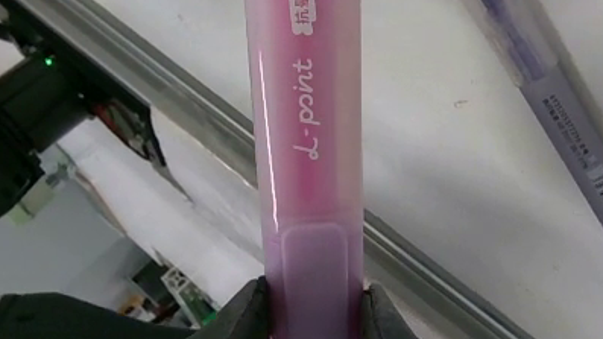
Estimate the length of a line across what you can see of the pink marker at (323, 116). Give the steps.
Real size ≈ 2.2 cm
Endpoints: (255, 118), (361, 115)
Apparent size = √((361 − 255)² + (118 − 115)²) = 106 px
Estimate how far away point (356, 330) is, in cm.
14.0
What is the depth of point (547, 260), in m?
0.22
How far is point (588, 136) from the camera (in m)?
0.15
